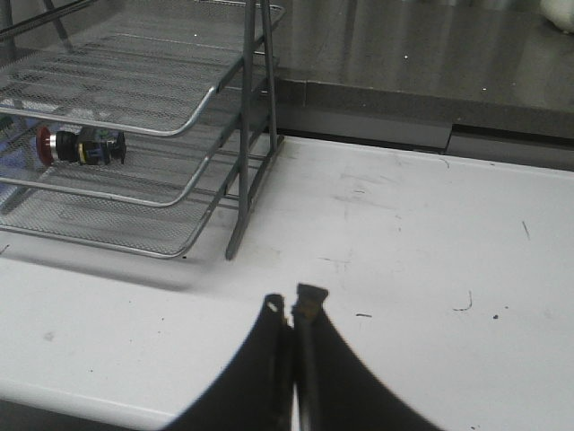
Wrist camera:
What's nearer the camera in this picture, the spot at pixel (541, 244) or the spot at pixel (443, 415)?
The spot at pixel (443, 415)

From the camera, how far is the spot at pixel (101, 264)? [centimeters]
47 centimetres

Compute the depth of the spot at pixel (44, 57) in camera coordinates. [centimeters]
51 centimetres

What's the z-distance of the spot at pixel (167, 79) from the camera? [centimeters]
47 centimetres

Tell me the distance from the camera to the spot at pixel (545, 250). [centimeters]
52 centimetres

